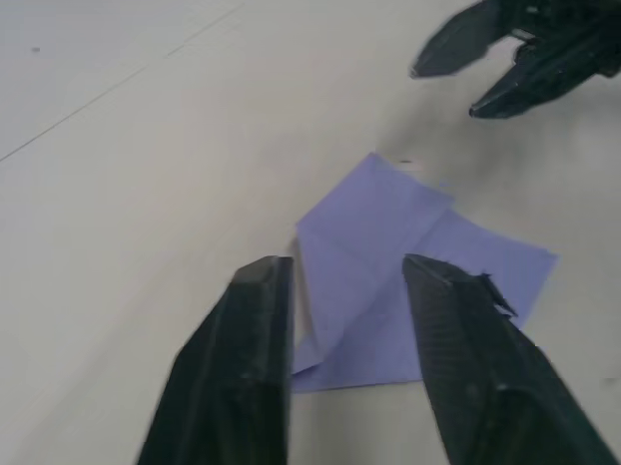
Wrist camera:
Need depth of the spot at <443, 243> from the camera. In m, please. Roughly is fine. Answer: 0.20 m
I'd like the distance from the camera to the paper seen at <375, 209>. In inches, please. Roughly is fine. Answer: 8 in
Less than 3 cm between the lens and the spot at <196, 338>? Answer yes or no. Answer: No
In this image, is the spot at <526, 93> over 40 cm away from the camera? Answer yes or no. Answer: No
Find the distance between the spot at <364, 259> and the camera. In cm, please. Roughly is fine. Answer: 19 cm
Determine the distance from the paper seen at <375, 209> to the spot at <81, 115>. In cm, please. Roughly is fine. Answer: 21 cm
